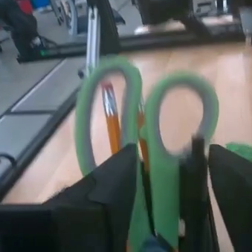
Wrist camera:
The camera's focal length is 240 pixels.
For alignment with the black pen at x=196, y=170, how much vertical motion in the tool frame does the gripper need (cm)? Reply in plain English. Estimate: 0.6 centimeters down.
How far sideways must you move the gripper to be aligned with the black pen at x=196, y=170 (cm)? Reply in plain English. 0.9 centimeters to the right, more or less.
